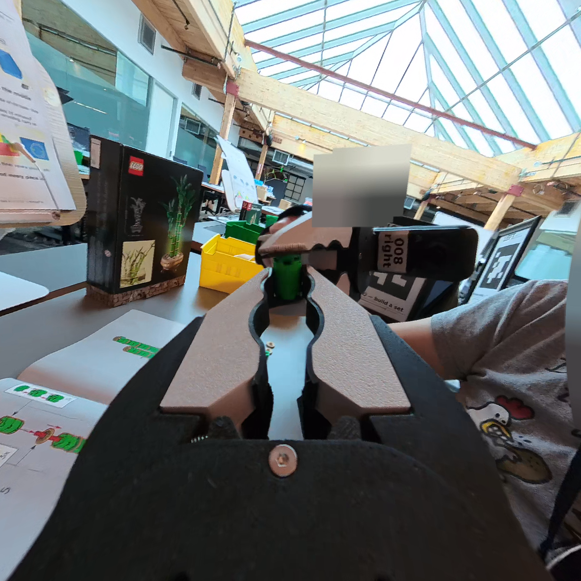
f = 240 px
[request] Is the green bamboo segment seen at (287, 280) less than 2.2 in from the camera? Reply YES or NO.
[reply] NO
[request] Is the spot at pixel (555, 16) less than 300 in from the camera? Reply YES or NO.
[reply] YES
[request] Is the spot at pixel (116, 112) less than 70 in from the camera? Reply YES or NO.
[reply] NO
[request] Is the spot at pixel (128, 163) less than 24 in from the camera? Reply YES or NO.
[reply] YES
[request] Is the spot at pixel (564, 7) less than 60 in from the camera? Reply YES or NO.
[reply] NO
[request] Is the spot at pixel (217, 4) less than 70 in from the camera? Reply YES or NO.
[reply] NO
